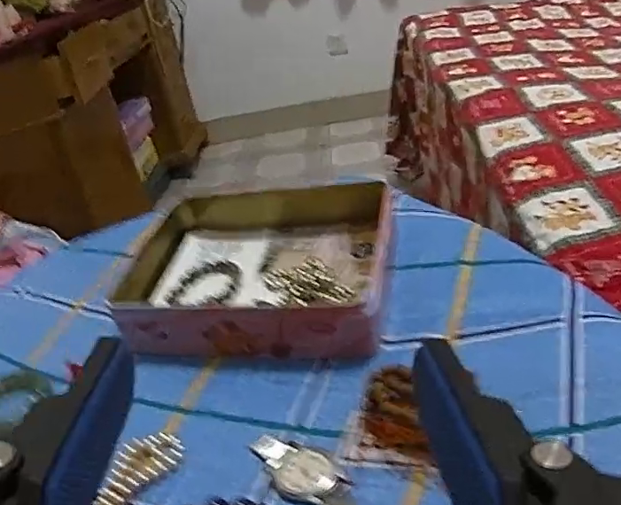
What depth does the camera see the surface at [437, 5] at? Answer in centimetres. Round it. approx. 209 centimetres
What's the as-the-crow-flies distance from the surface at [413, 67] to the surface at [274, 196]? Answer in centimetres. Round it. approx. 89 centimetres
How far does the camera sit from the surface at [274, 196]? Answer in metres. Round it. approx. 0.47 metres
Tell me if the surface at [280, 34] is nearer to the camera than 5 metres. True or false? true
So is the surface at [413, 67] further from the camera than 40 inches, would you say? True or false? true
